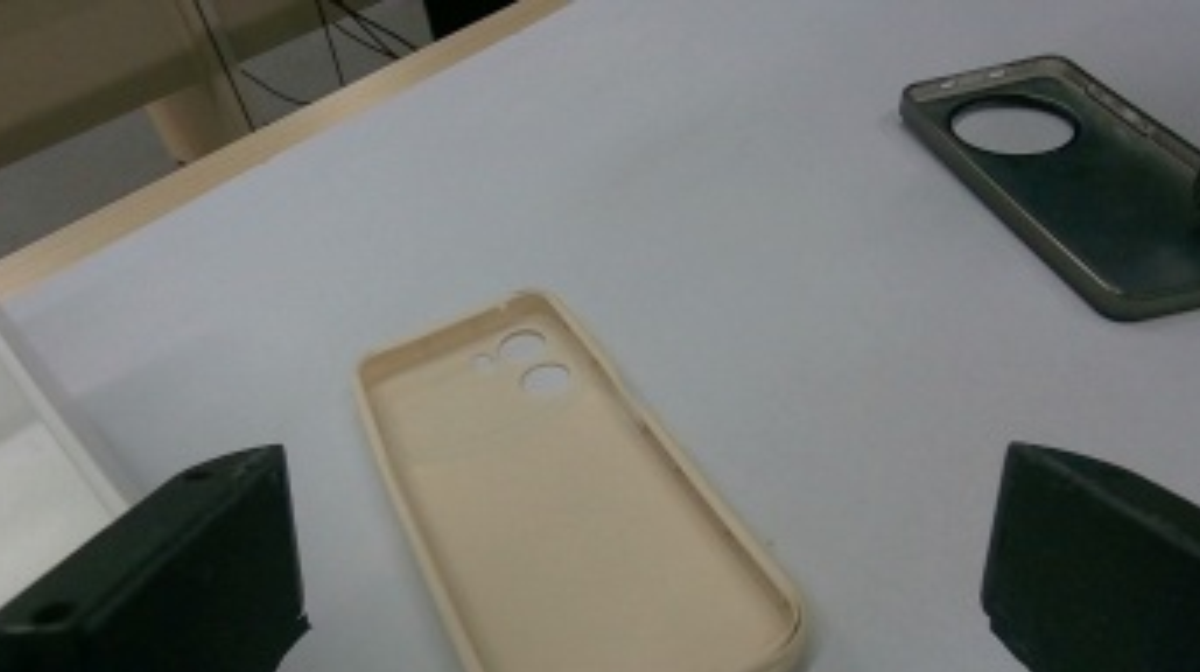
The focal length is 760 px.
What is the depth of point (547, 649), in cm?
19.8
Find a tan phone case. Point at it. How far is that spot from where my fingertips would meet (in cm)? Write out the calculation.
Where the fingertips would meet: at (644, 471), depth ~ 11.4 cm
Tan phone case: at (575, 526), depth ~ 22.4 cm
Forward = object depth - fingertip depth = 22.4 - 11.4 = 11.0 cm
Right of the fingertips ~ -1.1 cm
Down from the fingertips ~ 2.3 cm
Total distance = sqrt(forward**2 + right**2 + down**2) = sqrt(11.0**2 + (-1.1)**2 + 2.3**2) = 11.3 cm
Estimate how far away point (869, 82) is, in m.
0.399
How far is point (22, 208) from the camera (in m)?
2.006
